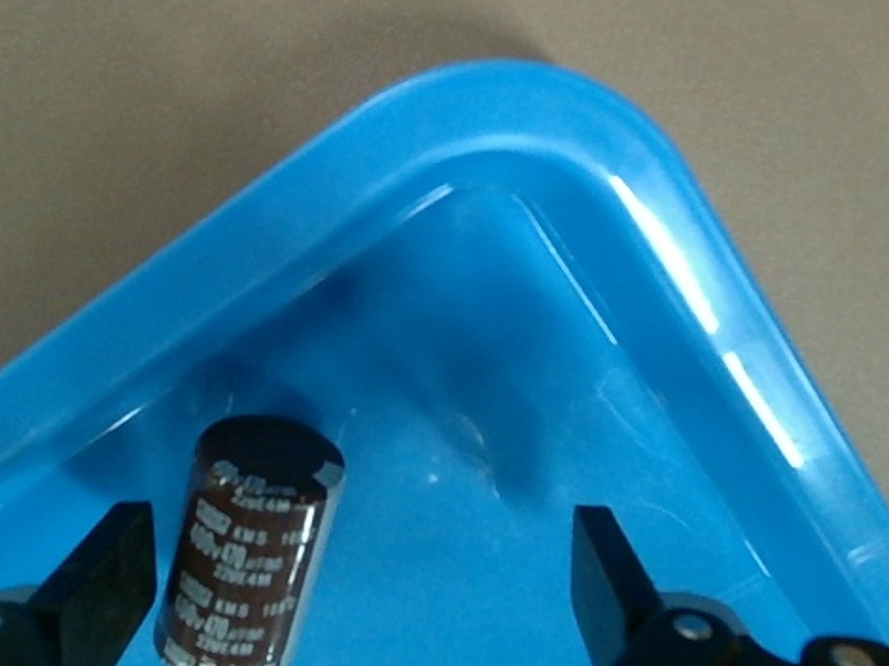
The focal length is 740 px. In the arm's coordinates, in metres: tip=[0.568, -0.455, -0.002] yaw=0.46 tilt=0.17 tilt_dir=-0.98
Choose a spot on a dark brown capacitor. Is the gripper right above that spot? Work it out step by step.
Dark brown capacitor: pixel (252, 547)
Spot straight below the gripper: (363, 544)
Offset right in the image ~ -0.018 m
Offset up in the image ~ 0.020 m
Image right, in the arm's axes = (cos(yaw), sin(yaw)) = (cos(0.46), sin(0.46)) = (0.896, 0.444)
Image up, in the arm's axes = (-sin(yaw), cos(yaw)) = (-0.444, 0.896)
Move = offset right * image right + offset up * image up = -0.018 * (0.896, 0.444) + 0.020 * (-0.444, 0.896) = (-0.025, 0.010) m
Goal = tip + move = (0.568, -0.455) + (-0.025, 0.010) = (0.543, -0.445) m
Distance to move = sqrt((-0.025)**2 + 0.010**2) = 0.027 m
Lined up (within 0.02 m)? 0.027 >= 0.02, so no
